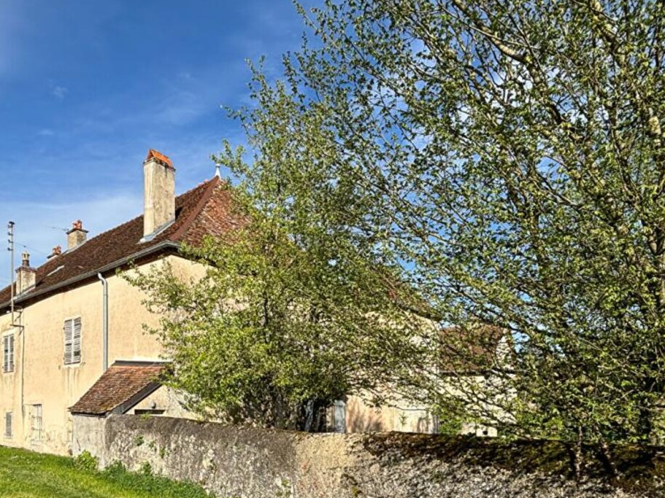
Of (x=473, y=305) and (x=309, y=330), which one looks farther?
(x=309, y=330)

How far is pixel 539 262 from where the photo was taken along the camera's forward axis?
4.72m

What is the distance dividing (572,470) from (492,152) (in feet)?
8.84

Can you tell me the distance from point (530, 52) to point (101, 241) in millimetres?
17938

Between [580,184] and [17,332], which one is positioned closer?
[580,184]

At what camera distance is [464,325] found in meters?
5.14

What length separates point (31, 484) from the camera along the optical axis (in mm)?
9448

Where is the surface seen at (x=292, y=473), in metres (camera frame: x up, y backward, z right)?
(-2.93, -6.90, -0.53)

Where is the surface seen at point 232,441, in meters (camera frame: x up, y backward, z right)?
(-2.95, -8.04, -1.54)

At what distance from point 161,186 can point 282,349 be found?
8.69 m

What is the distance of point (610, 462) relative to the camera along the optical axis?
436 cm

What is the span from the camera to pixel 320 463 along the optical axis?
21.6 feet

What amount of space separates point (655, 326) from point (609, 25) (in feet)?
7.73

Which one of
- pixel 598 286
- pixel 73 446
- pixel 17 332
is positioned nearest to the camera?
pixel 598 286

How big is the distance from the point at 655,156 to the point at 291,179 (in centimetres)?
413

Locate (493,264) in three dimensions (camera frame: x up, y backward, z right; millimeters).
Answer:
(-139, -4755, 1358)

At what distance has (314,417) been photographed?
10.4 meters

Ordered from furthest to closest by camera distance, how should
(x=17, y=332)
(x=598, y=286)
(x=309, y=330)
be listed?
(x=17, y=332) → (x=309, y=330) → (x=598, y=286)

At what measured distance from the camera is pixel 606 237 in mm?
4144

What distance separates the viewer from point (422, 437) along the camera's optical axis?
6.04 m

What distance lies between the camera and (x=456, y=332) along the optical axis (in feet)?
17.7

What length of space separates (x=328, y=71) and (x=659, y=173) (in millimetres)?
3660
